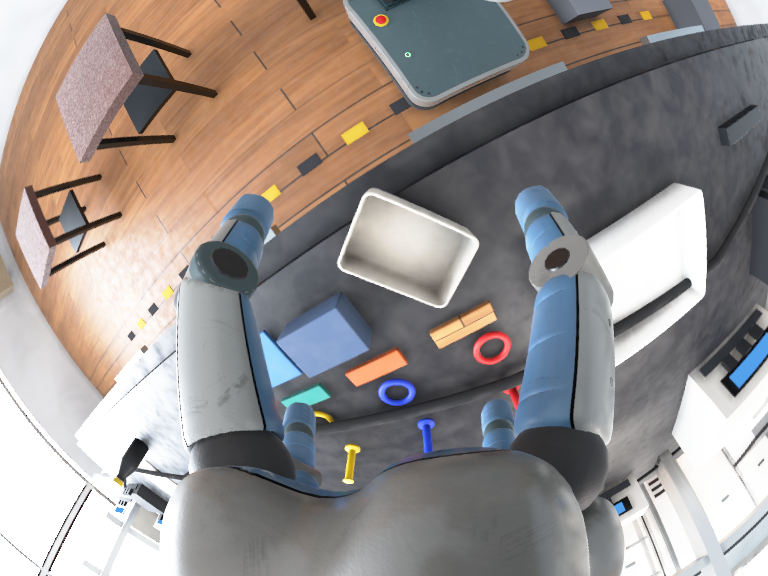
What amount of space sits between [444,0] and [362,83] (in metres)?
0.456

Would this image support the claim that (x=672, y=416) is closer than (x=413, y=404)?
No

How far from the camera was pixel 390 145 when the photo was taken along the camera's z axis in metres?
1.048

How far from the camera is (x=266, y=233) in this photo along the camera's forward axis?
116 millimetres

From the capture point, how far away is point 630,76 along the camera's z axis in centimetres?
24.0

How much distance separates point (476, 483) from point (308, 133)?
4.025 ft

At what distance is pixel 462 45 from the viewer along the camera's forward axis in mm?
669

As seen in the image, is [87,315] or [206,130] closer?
[206,130]

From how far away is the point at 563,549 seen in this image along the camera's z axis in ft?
0.061

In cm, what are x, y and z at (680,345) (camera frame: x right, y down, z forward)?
(65.5, 12.7, 40.5)

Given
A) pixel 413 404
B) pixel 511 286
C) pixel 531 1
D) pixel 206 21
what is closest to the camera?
pixel 511 286

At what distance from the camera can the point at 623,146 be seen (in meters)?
0.268

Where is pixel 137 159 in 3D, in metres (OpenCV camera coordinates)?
(-1.273, -0.664, 1.040)

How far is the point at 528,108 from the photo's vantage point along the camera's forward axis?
0.290m

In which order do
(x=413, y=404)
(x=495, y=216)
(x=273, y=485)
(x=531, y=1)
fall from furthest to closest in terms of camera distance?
(x=531, y=1), (x=413, y=404), (x=495, y=216), (x=273, y=485)

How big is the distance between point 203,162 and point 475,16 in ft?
4.025

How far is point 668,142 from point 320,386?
66.6cm

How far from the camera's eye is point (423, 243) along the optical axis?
1.107 ft

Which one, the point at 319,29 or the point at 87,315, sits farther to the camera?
the point at 87,315

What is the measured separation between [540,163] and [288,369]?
0.447 meters

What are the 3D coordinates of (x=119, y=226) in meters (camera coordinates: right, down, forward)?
(-1.533, -0.356, 1.193)

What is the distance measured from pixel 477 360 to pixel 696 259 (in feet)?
1.394

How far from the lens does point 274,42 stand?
85.1cm
